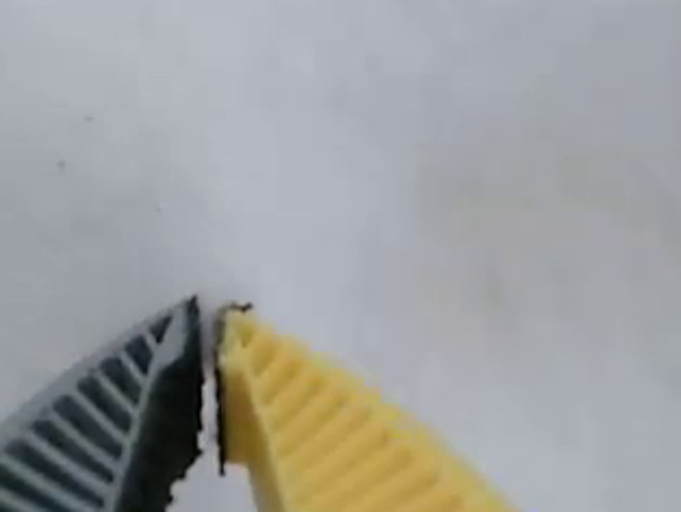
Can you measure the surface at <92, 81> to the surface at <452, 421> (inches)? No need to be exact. 3
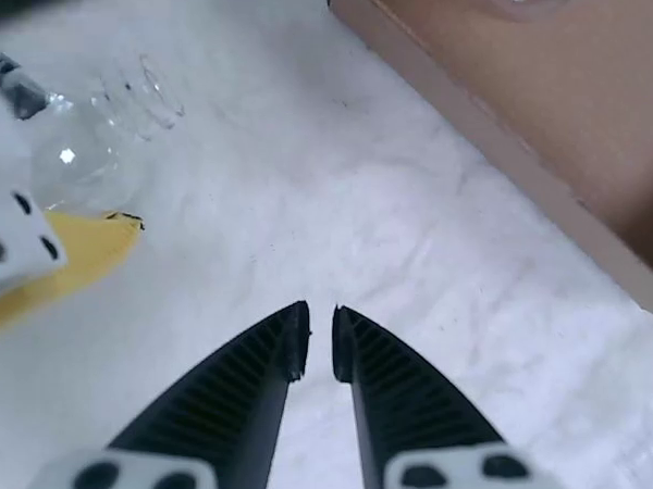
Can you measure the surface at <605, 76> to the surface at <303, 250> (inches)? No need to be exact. 5
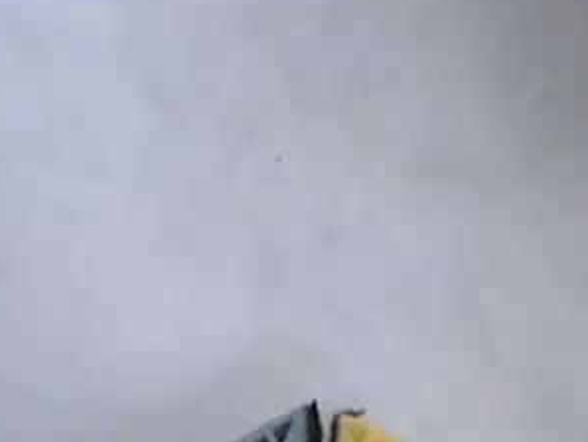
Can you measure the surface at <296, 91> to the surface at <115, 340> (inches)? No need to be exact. 2
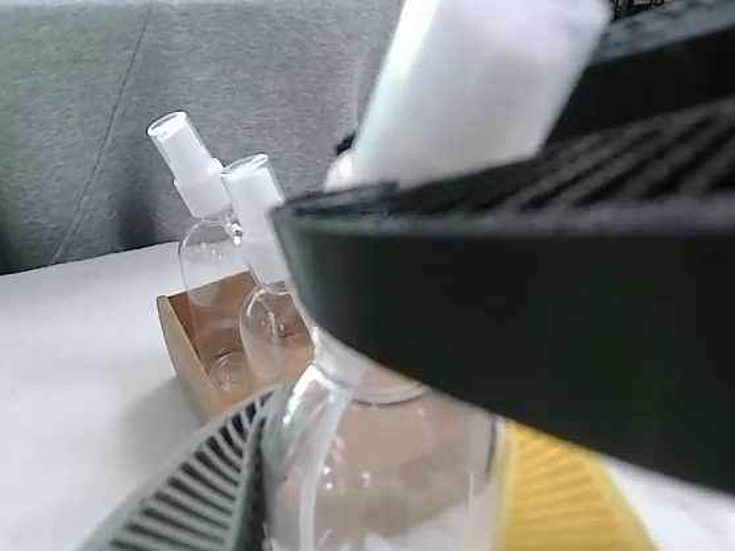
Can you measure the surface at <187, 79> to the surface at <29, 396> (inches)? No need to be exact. 10
